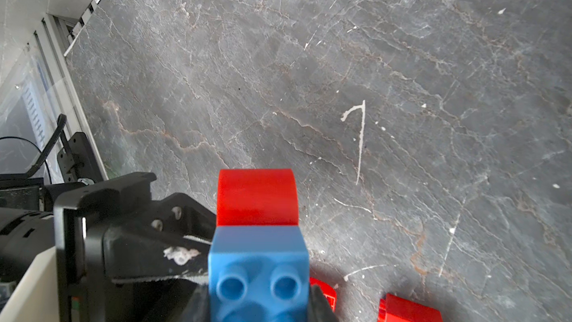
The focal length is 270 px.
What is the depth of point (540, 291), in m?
0.188
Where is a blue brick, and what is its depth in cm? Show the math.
Pixel: (257, 258)
Opposite edges: (211, 305), (306, 305)
Span in pixels = 306 - 211 = 95 px
True span ≈ 3.0 cm
Depth = focal length * true span / span in pixels = 270 * 3.0 / 95 = 8.5 cm
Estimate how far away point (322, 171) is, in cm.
25.5
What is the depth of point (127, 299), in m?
0.140
